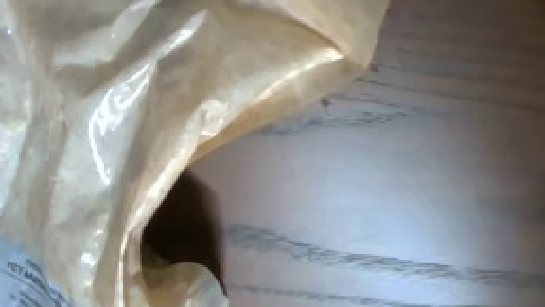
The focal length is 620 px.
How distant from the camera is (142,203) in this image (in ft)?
0.61

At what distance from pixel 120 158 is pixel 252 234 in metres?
0.08

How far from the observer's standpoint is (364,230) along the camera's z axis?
0.831 feet

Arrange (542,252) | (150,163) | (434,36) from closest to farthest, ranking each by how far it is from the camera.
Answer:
(150,163) < (434,36) < (542,252)

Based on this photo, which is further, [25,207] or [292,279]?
[292,279]

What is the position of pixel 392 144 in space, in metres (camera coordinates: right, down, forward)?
(0.048, -0.003, 0.241)

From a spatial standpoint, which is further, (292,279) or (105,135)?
(292,279)

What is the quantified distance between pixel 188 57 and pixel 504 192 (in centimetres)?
13.9

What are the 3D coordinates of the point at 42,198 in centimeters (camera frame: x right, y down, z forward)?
(-7.5, 1.5, 21.6)

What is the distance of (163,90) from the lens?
190 mm

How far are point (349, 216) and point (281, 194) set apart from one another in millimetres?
29

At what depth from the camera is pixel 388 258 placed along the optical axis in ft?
0.84

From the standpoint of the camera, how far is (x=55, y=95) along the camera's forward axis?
0.20 metres

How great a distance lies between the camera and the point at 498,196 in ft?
0.80

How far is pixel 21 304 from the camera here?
233 mm

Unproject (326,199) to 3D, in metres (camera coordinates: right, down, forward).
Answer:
(0.023, 0.019, 0.250)

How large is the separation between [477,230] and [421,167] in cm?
3.8

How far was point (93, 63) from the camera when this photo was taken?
20.0 cm

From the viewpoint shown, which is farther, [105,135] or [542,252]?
[542,252]

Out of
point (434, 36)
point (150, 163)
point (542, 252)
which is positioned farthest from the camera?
point (542, 252)

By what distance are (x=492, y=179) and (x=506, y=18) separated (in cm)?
6.5

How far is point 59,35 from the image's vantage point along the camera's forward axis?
8.13 inches

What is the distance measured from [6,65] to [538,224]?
21.2 centimetres
